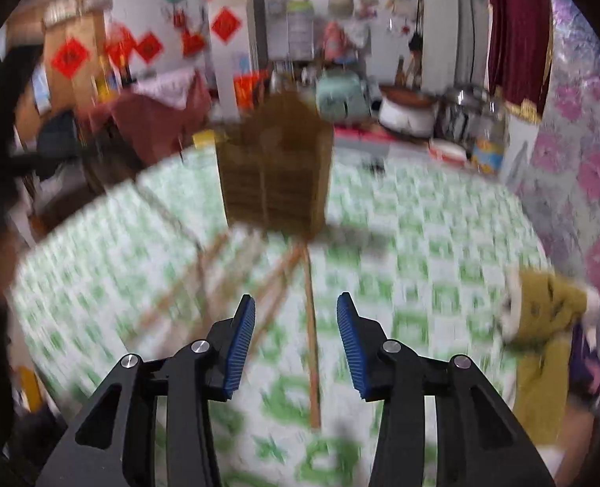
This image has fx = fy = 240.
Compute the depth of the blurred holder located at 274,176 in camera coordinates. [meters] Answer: 0.290 meters
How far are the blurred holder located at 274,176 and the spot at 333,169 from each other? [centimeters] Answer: 27.8 centimeters
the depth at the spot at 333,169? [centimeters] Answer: 53.2 centimeters
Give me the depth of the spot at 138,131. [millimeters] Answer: 1244 millimeters
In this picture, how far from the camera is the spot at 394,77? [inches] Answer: 71.2 inches
